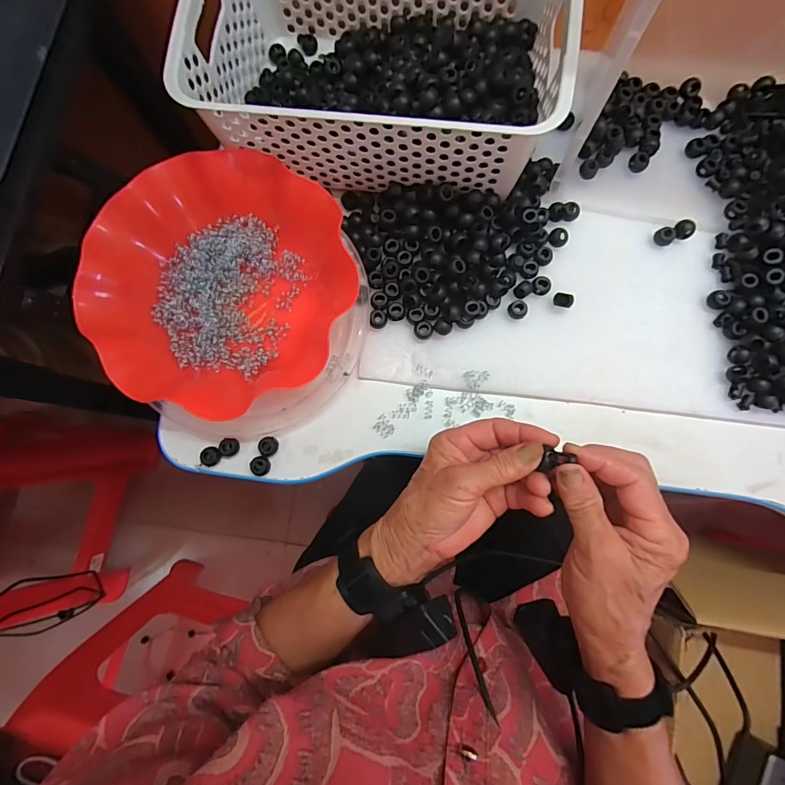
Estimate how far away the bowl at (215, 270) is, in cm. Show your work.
Opposite edges: (72, 287), (359, 287)
Actual span: about 25.8 cm
Span in the image = 359 - 72 = 287 px
Focal length: about 410 px
Depth = focal length * actual span / span in the image = 410 * 25.8 / 287 = 36.9 cm
